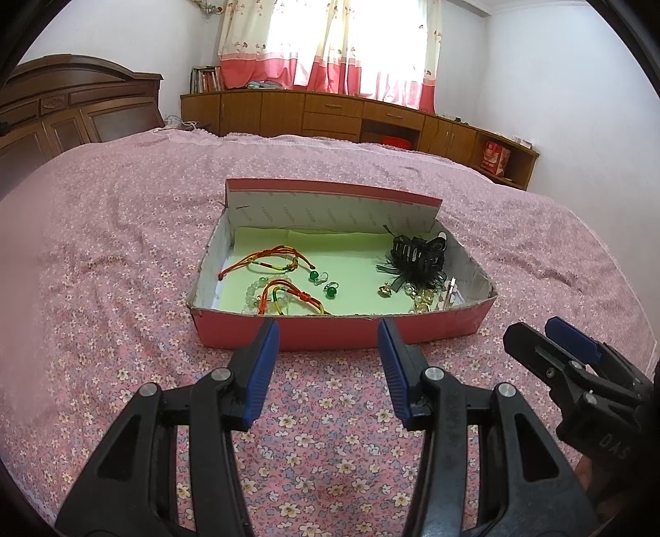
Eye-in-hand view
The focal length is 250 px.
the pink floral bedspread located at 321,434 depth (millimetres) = 142
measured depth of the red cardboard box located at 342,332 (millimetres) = 181
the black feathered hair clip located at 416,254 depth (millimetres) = 280
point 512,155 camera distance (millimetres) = 1630
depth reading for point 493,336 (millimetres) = 223
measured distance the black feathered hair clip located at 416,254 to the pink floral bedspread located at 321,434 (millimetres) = 215
